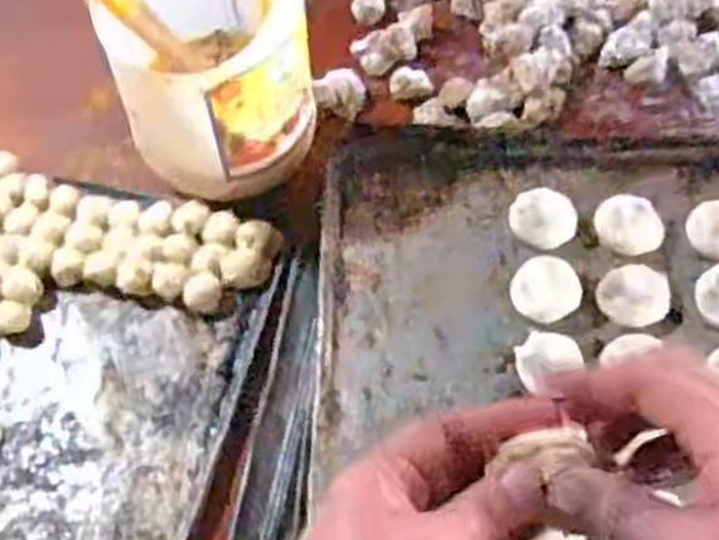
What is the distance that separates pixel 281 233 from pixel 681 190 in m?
0.297

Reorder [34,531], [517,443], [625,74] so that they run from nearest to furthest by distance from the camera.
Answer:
[517,443], [34,531], [625,74]

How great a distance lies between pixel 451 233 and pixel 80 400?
11.56 inches

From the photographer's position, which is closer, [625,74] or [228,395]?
[228,395]

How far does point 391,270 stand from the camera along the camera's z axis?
0.678m

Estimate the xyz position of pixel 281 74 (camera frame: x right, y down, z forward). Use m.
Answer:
(-0.055, -0.137, 0.679)

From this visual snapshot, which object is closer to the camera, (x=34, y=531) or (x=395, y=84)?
(x=34, y=531)

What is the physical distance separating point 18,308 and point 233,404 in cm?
18.0

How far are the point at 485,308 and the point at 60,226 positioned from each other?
1.098ft

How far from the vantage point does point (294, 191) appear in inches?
28.03

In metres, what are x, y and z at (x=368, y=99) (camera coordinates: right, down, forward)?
(0.007, -0.142, 0.809)

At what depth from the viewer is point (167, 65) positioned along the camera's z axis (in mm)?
700

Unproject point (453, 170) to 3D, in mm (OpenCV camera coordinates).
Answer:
(70, -74, 717)

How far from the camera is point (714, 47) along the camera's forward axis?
0.817m

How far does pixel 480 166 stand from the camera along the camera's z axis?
2.357 feet

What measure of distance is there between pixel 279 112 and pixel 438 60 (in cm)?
20.8

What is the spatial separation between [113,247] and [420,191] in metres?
0.238

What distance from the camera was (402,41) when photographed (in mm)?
825

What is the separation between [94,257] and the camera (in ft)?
2.396

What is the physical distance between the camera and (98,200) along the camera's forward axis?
752 mm

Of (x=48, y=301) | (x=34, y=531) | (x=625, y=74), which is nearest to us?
(x=34, y=531)

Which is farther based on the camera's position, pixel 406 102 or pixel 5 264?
pixel 406 102

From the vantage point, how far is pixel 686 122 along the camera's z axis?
0.785 meters
